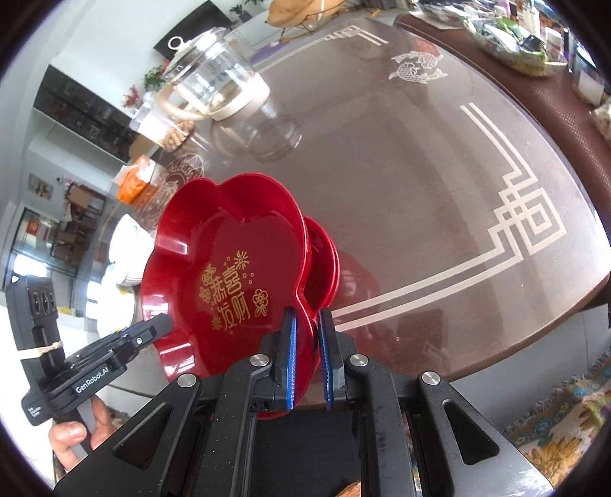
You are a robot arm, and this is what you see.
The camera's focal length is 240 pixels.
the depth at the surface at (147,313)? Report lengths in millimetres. 185
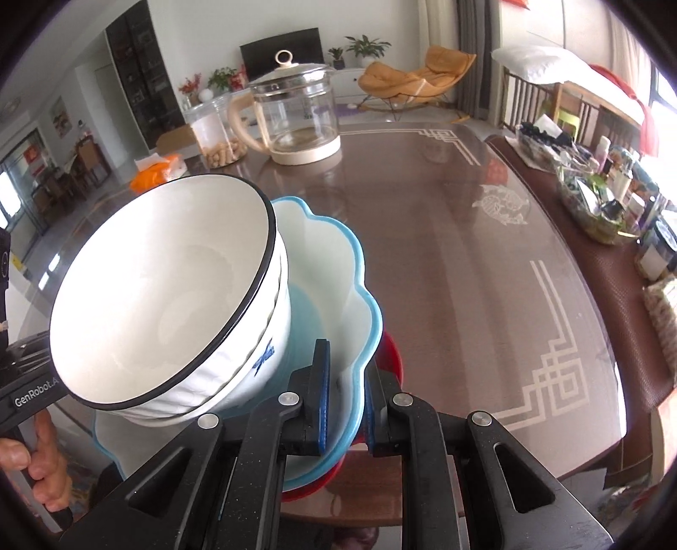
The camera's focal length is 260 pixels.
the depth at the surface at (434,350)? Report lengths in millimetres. 212
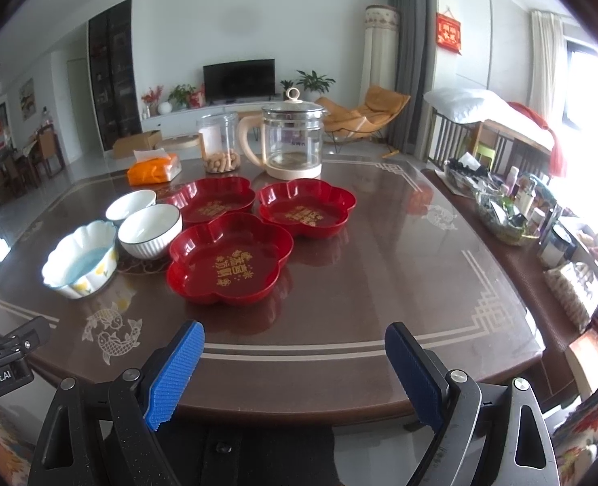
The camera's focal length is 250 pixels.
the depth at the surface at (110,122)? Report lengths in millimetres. 2462
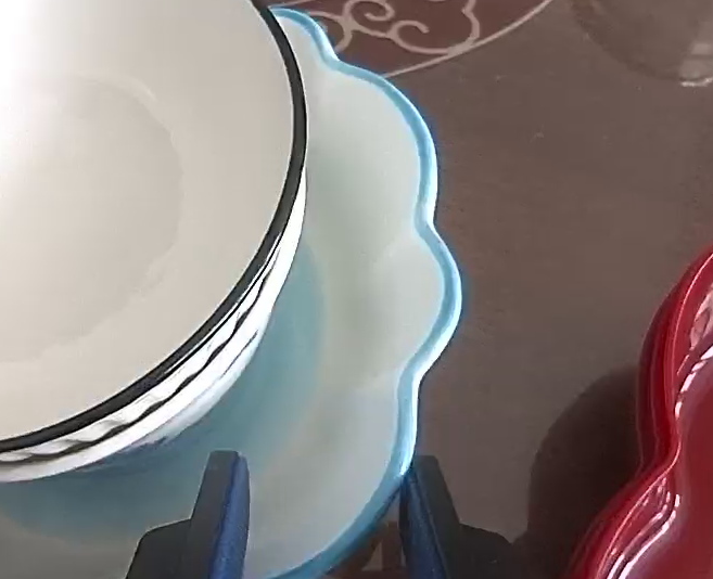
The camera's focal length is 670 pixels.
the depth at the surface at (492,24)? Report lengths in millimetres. 244
